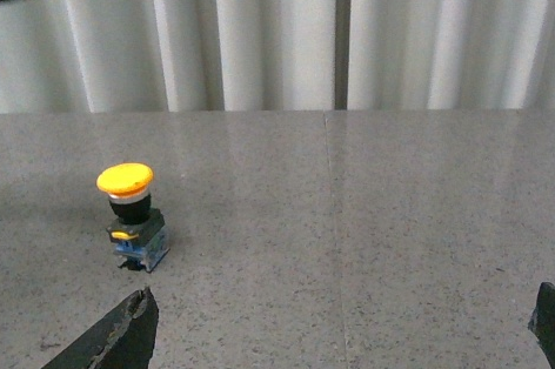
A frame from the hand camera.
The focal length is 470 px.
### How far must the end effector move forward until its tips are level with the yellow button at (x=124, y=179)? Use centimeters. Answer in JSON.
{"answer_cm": 21.3}

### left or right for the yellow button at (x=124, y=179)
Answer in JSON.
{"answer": "left"}

